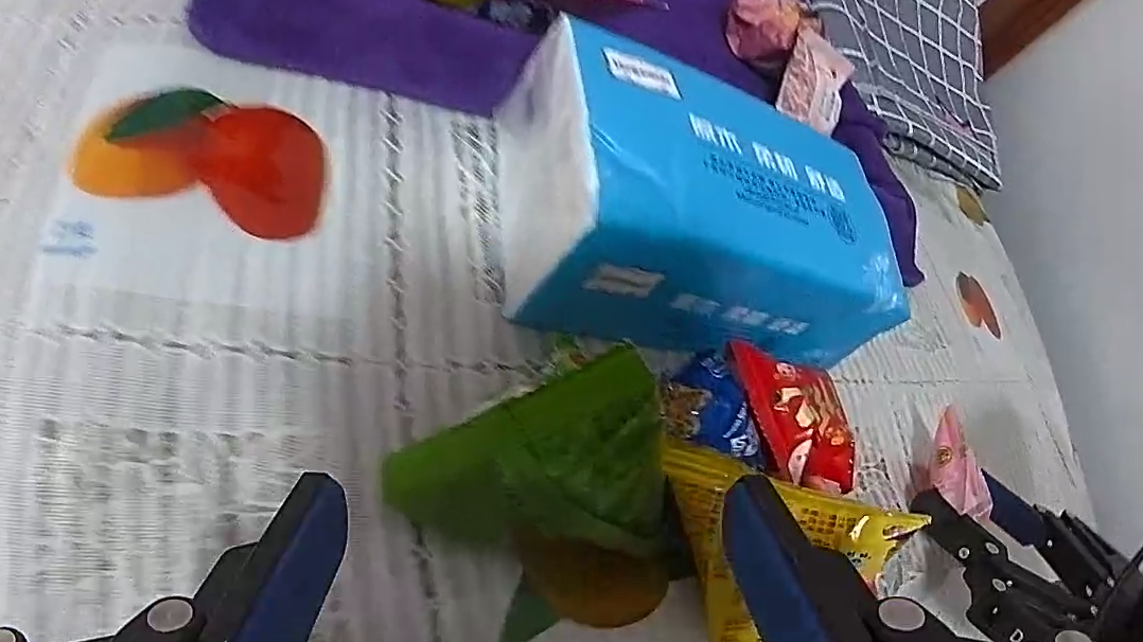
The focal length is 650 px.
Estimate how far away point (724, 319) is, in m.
0.212
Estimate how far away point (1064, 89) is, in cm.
53.4
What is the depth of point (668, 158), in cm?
18.0
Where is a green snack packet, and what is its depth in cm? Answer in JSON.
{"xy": [560, 457], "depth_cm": 13.3}
